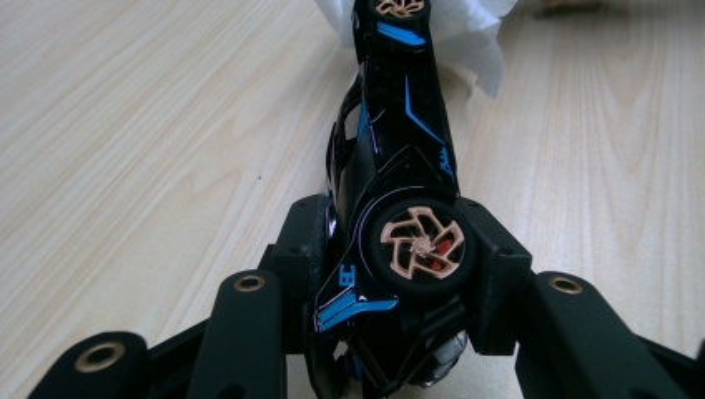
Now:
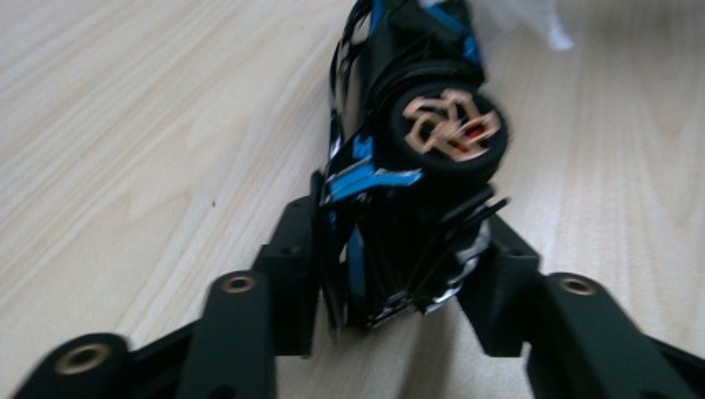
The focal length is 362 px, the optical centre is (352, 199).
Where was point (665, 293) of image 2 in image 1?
[618, 221]
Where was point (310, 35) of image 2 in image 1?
[324, 42]
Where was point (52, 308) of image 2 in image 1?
[145, 258]
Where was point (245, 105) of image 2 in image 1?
[276, 101]
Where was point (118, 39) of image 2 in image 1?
[165, 55]
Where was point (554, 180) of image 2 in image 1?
[531, 143]
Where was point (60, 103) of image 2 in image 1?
[126, 109]
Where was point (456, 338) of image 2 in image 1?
hidden
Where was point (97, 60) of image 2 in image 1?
[150, 74]
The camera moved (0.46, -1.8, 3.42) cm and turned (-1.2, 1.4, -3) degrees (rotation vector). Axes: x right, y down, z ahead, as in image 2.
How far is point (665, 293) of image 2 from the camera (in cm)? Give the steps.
In image 1: (618, 221)
Lens distortion: small
Corrected for the turn = (618, 221) rotated by (1.2, -1.4, 3) degrees = (603, 226)
Shift in y = 226 - 293 = -67 px
Pixels from centre = 226 - 199 = 27 px
Depth = (focal length * move down - pixels from centre * move ahead) / shift = (362 * (-1.8) - 27 * 3.42) / (-67) = (-651.6 - 92.34) / (-67) = -743.94 / (-67) = 11.1 cm
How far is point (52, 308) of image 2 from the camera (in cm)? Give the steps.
In image 1: (145, 258)
Lens distortion: small
Corrected for the turn = (145, 258) rotated by (1.2, -1.4, 3) degrees = (131, 240)
Shift in x = 131 - 52 = 79 px
Pixels from centre = 131 - 352 = -221 px
Depth = (focal length * move right - pixels from centre * move ahead) / shift = (362 * 0.46 - (-221) * 3.42) / 79 = (166.52 - (-755.82)) / 79 = 922.34 / 79 = 11.7 cm
